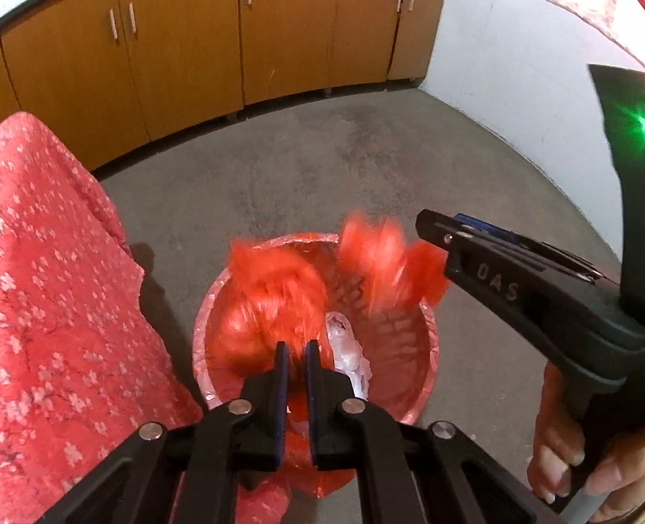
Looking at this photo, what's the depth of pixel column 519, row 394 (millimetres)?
I'd say 541 mm.
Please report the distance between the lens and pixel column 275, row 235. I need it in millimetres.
About 732 mm from the camera.
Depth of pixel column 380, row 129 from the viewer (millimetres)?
It's roughly 1095 mm from the lens.
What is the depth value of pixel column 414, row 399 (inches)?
Depth: 11.1 in.
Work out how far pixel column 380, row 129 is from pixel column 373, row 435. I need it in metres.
I get 1.210 m.
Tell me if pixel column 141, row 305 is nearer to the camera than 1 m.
Yes
